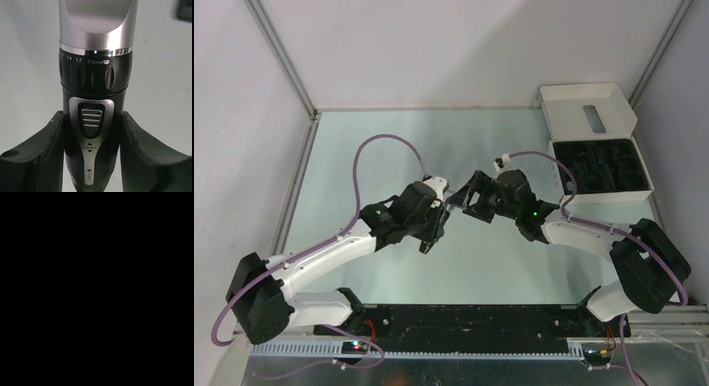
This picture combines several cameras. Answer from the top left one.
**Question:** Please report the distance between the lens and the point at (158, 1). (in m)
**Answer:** 0.234 m.

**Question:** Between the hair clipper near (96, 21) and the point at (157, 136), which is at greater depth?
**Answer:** The point at (157, 136).

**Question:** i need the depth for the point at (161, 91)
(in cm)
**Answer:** 26.3 cm.

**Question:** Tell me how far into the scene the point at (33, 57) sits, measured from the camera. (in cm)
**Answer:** 23.0 cm.

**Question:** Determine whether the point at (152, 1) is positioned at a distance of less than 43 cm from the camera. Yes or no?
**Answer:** Yes.

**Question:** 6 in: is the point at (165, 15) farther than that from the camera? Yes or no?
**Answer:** Yes.

